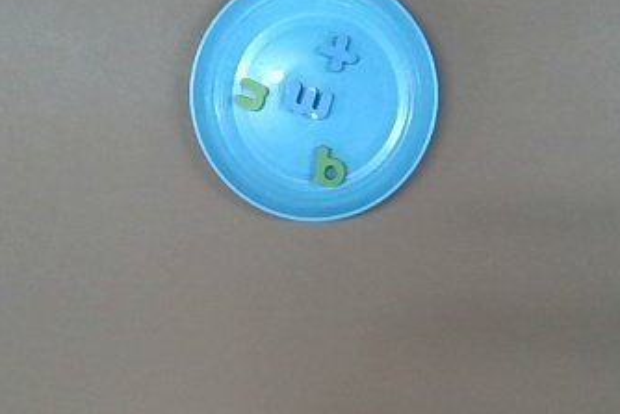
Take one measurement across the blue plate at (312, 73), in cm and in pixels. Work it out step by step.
True size ≈ 19.9 cm
Edges: (192, 94), (437, 94)
Size in pixels = 437 - 192 = 245 px
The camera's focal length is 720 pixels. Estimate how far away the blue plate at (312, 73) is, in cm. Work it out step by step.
Distance = focal length × true size / size in pixels = 720 × 19.9 / 245 = 58.5 cm
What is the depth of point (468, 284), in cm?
63.3
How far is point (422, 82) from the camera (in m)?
0.58
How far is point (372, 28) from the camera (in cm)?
58.2
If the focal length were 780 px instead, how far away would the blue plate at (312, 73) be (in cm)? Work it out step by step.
Distance = focal length × true size / size in pixels = 780 × 19.9 / 245 = 63.4 cm
